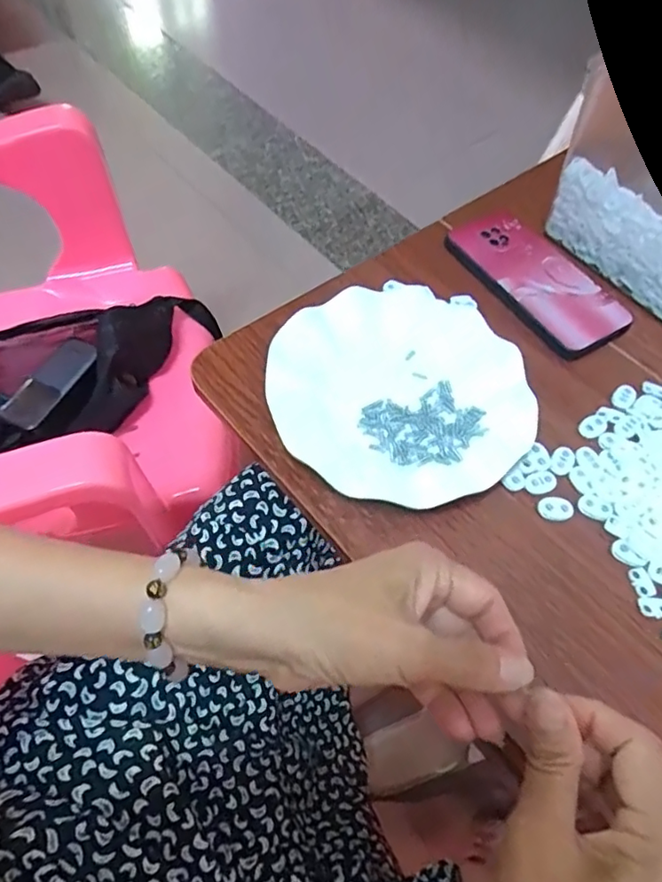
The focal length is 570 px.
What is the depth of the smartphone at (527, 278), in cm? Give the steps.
Edge pixels: (469, 222), (606, 343)
True size parallel to the image plane ≈ 15.9 cm
Size in the image = sqrt((606 - 469)^2 + (343 - 222)^2) = 183 px
Depth = focal length * true size / size in the image = 570 * 15.9 / 183 = 49.5 cm
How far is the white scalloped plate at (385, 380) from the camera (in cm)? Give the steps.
Edge pixels: (264, 394), (534, 394)
True size parallel to the image plane ≈ 19.6 cm
Size in the image = 534 - 264 = 270 px
Depth = focal length * true size / size in the image = 570 * 19.6 / 270 = 41.4 cm
